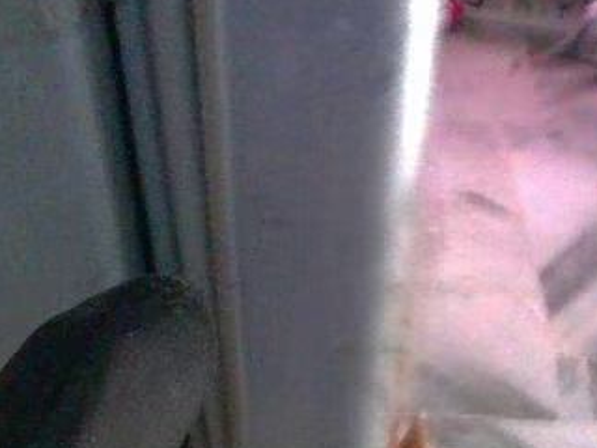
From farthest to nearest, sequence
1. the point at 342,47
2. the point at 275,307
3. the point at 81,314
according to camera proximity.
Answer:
the point at 275,307, the point at 342,47, the point at 81,314

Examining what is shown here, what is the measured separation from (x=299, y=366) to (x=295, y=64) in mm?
57

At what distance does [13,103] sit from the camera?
0.343ft

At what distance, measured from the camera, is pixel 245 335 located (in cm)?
13.4

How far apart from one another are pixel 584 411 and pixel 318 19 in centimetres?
107.6

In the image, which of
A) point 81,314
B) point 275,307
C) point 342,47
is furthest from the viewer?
point 275,307

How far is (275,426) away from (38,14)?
0.082m

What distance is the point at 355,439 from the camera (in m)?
0.145

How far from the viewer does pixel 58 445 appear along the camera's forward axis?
0.066 meters

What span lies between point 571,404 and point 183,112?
1074 mm

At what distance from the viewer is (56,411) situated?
6.9 cm

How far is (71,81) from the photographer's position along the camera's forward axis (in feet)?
0.350

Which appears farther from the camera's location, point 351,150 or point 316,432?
point 316,432

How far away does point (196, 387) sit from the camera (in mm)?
101

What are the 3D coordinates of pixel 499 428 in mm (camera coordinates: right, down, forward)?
(279, 285, 1026)

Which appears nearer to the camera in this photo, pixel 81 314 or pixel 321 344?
pixel 81 314

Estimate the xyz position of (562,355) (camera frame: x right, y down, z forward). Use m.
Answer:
(0.411, 0.205, 1.142)

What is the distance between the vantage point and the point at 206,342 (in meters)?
0.105

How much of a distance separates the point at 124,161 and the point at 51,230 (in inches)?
0.56

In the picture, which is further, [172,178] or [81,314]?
[172,178]

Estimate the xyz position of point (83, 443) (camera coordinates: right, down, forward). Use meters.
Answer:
(-0.019, 0.019, 0.068)

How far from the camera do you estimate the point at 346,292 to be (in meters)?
0.130
